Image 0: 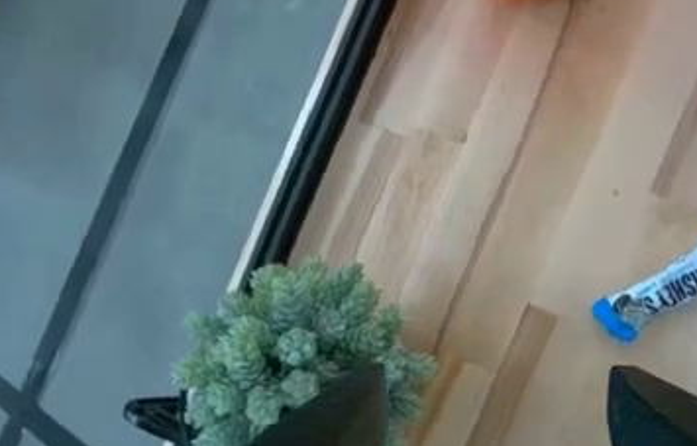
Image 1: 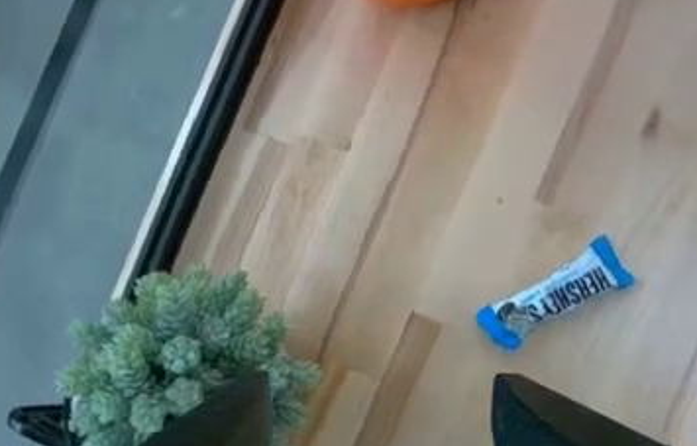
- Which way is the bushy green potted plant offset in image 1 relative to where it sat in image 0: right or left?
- Left.
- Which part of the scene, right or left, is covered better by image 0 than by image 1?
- Left.
